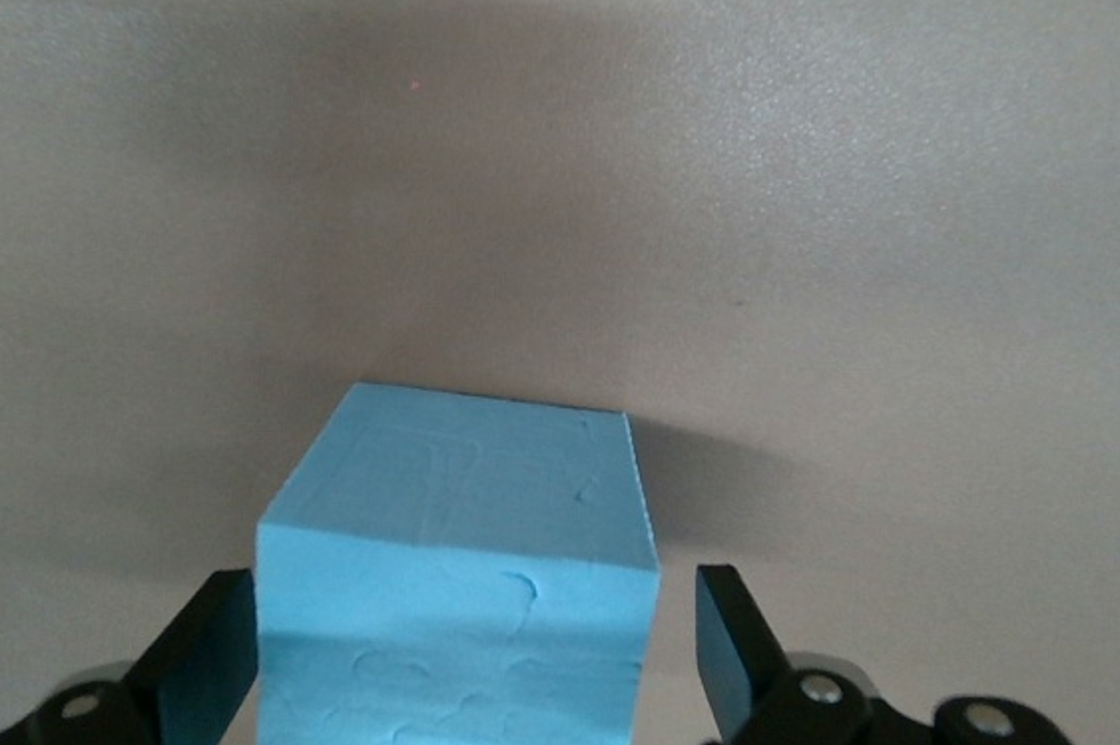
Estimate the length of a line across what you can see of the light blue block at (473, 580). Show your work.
Physical size: about 6.1 cm
Edges: (258, 580), (658, 580)
Apparent size = 658 - 258 = 400 px
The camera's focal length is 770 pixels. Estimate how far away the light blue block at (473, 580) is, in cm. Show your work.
Distance = focal length * physical size / apparent size = 770 * 6.1 / 400 = 11.7 cm
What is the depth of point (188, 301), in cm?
16.4
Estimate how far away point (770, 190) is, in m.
0.153
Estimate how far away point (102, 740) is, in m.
0.096
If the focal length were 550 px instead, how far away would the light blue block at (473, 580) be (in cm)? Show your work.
Distance = focal length * physical size / apparent size = 550 * 6.1 / 400 = 8.4 cm
